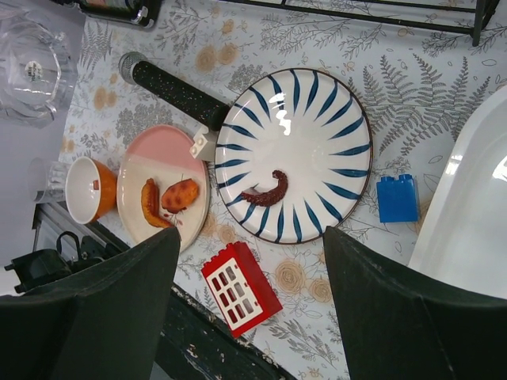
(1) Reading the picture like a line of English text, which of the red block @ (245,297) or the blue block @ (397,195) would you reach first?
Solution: the red block
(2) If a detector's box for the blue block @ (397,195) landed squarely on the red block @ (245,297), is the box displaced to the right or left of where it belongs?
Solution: left
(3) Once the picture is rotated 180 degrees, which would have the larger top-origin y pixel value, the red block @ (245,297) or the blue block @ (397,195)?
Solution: the blue block
